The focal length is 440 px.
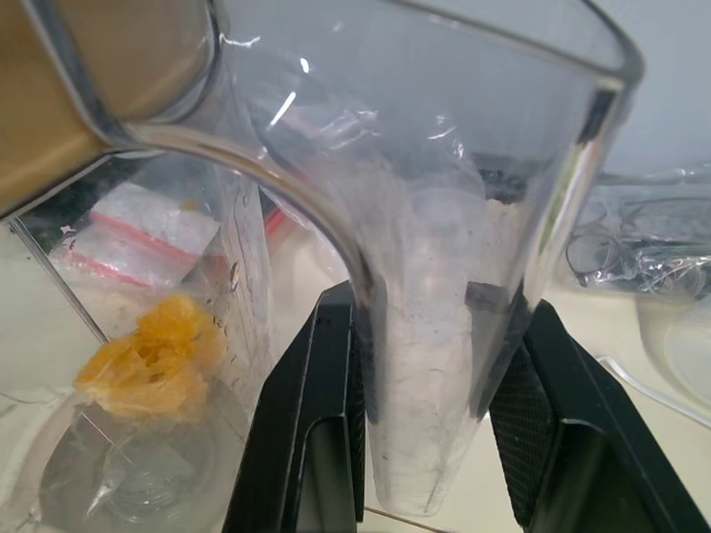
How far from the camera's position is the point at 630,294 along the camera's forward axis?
0.40 m

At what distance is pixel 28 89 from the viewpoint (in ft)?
0.26

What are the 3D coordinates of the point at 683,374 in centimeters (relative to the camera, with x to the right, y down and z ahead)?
(26.3, 8.5, 34.2)

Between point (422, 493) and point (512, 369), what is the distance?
48 mm

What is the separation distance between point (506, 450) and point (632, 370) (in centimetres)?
34.3

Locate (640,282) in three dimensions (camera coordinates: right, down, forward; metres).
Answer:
(0.266, 0.015, 0.399)

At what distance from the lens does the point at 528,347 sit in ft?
0.22

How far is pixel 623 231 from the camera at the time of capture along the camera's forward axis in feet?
1.35

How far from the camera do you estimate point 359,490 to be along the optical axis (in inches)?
2.73

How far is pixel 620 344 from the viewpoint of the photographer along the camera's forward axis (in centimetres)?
36.6

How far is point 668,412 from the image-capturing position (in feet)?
1.05

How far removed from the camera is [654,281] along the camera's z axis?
15.38 inches

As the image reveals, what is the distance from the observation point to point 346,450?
6.1cm

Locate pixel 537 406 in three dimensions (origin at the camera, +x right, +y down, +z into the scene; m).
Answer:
(0.026, 0.020, 0.062)
